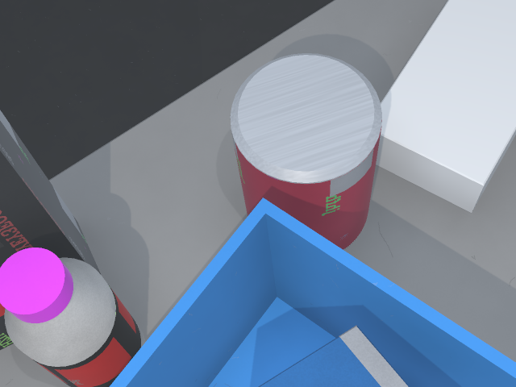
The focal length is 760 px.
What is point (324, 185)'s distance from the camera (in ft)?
1.181

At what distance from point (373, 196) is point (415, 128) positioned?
0.051 meters

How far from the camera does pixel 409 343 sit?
349 millimetres

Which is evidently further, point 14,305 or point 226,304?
point 226,304

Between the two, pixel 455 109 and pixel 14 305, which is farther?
pixel 455 109

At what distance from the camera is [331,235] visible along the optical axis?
16.47 inches

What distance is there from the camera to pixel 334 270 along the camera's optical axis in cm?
33.6

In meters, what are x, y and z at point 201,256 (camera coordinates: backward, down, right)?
(-0.457, 0.038, -0.034)

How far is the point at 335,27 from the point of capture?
0.524 m

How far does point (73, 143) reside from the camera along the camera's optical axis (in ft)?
4.280

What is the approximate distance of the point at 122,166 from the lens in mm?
487

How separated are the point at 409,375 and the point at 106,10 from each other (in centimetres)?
118.1

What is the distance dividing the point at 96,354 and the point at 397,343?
0.469 feet

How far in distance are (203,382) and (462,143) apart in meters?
0.197

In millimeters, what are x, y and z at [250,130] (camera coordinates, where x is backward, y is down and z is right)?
(-365, -30, -4)

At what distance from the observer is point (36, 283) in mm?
322

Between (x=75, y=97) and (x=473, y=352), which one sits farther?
(x=75, y=97)

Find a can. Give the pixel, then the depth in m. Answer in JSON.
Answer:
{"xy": [309, 142], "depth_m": 0.360}
